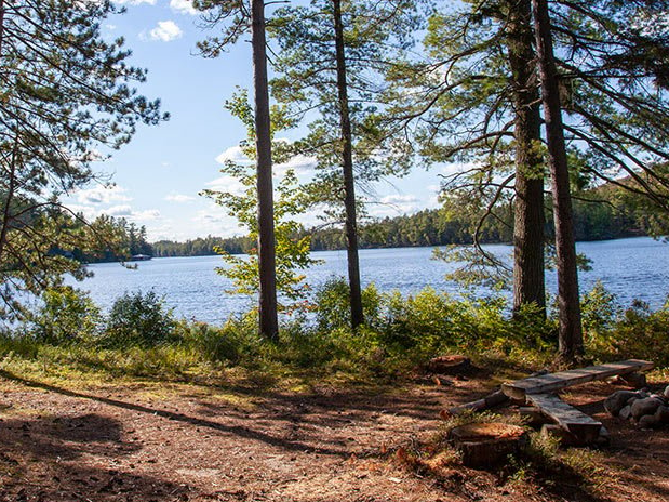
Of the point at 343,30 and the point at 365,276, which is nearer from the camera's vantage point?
the point at 343,30

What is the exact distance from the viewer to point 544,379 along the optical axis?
7974 millimetres

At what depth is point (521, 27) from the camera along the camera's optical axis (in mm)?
10454

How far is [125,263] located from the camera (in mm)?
15363

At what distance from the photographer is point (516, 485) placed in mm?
5158

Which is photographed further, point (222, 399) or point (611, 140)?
point (611, 140)

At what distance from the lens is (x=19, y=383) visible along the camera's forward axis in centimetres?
936

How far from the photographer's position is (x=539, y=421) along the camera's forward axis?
688cm

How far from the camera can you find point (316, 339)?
42.2ft

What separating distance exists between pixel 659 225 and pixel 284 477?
27.2ft

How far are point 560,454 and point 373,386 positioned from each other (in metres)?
4.32

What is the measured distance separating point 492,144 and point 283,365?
5.89 meters

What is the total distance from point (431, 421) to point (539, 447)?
2.07 meters

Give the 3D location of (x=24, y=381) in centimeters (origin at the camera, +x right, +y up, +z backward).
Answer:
(-531, -223, -955)

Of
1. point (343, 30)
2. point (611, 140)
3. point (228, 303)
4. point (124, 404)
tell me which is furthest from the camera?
point (228, 303)

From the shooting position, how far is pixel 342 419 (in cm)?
772

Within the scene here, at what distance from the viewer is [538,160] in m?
11.3

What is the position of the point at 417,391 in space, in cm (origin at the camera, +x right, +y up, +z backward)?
(112, -203, -941)

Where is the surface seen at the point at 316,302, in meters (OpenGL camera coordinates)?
(-0.58, -1.22, -14.99)

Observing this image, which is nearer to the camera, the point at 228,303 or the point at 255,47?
the point at 255,47

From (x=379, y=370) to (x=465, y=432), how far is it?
531cm

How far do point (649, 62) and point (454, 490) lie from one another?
781 centimetres

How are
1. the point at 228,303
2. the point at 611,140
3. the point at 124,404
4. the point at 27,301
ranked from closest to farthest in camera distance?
the point at 124,404 < the point at 611,140 < the point at 27,301 < the point at 228,303
